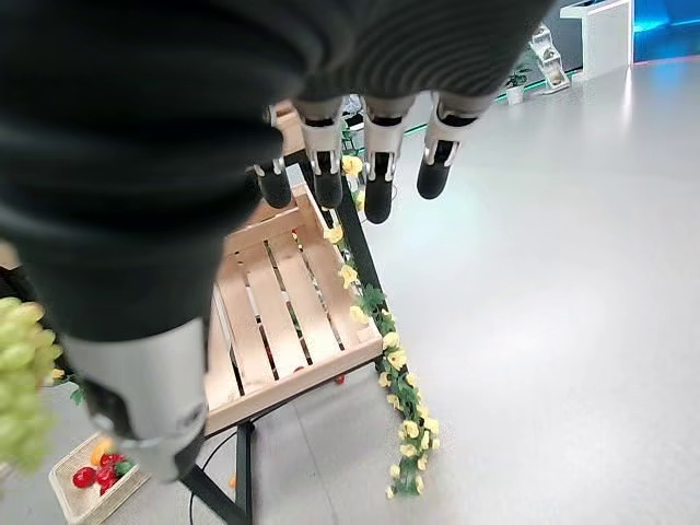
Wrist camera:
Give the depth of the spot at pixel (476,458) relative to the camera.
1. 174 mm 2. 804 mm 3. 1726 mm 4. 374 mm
2. 804 mm
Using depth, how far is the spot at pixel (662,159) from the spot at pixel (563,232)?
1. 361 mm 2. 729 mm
2. 729 mm
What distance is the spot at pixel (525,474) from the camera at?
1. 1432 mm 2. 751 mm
2. 751 mm
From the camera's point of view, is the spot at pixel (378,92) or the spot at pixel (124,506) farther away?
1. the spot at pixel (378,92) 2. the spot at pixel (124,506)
2. the spot at pixel (124,506)
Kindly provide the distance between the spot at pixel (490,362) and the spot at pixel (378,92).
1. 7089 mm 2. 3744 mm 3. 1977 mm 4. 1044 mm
4. 1044 mm
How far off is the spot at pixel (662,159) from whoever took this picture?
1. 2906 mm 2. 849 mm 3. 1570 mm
3. 1570 mm
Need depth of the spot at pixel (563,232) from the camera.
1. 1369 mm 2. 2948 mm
1. 1369 mm
